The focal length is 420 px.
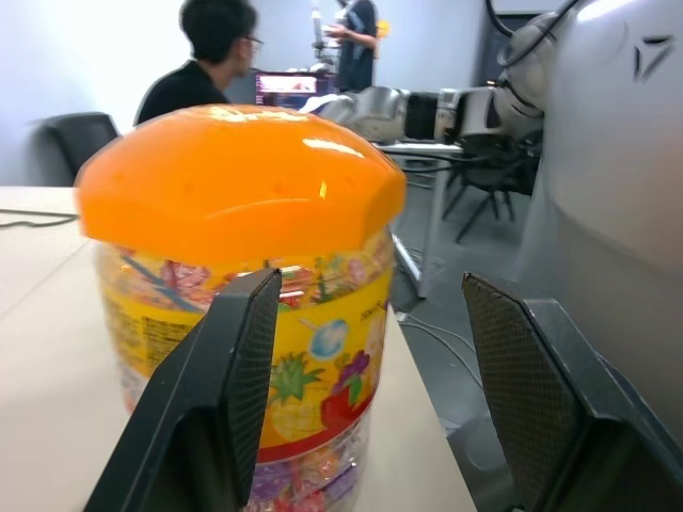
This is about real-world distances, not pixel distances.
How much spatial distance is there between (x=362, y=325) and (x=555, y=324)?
0.344 feet

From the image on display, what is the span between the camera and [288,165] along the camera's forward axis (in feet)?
0.460

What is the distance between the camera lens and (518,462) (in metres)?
0.073

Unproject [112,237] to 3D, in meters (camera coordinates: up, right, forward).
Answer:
(0.007, -0.078, 0.143)

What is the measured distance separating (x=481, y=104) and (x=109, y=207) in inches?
15.19

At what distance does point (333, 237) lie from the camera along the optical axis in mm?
141

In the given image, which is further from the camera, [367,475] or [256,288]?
[367,475]

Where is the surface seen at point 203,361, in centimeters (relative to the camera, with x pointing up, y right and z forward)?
(-1.6, -2.2, 6.6)

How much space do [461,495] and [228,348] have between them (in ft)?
0.878

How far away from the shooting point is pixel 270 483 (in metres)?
0.188

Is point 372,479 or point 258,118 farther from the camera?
point 372,479

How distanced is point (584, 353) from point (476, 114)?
0.409 m

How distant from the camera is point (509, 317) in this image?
0.080 m

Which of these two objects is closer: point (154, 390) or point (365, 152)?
point (154, 390)

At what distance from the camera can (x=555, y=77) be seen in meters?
0.323

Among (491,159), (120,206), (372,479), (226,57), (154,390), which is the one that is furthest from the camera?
(226,57)

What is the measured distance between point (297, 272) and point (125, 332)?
0.231 ft

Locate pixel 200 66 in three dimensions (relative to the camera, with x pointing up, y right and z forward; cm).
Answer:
(50.1, -36.7, 108.7)

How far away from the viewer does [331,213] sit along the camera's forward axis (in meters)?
0.138

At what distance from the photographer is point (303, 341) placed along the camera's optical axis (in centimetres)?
15.6

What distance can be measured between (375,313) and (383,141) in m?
0.340

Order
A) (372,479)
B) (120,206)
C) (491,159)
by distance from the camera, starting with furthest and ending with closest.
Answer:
(491,159), (372,479), (120,206)

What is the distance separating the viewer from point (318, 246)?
140 millimetres
